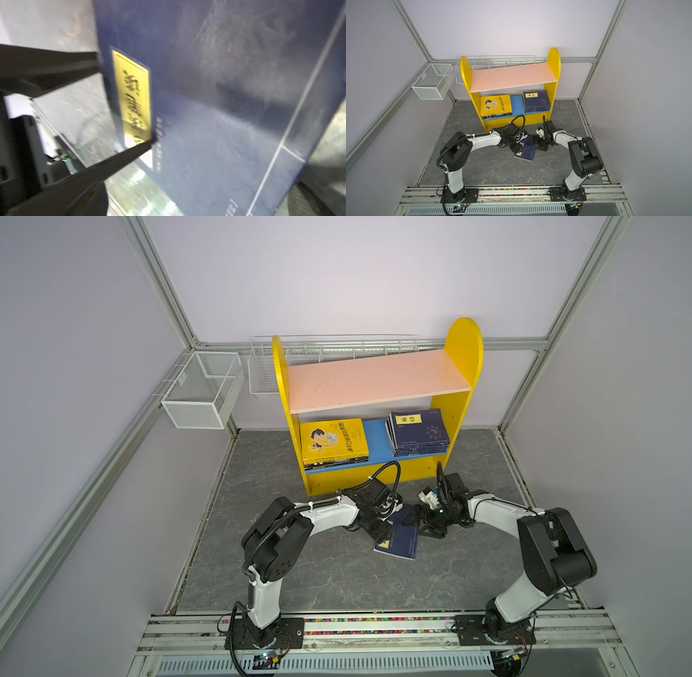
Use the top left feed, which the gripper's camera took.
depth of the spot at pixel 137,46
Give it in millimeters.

120 mm

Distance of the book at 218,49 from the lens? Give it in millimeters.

85 mm

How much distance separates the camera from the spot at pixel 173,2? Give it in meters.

0.086 m

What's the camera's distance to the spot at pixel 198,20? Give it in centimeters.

8.3 cm

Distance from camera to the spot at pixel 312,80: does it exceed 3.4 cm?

yes

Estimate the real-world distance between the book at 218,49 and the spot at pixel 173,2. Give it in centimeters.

2.6 cm

